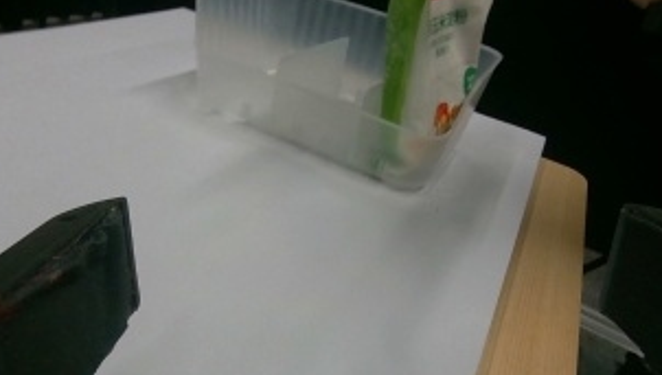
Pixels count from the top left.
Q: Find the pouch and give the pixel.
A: (435, 38)
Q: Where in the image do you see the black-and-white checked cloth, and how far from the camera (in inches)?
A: I don't see the black-and-white checked cloth anywhere in the frame.
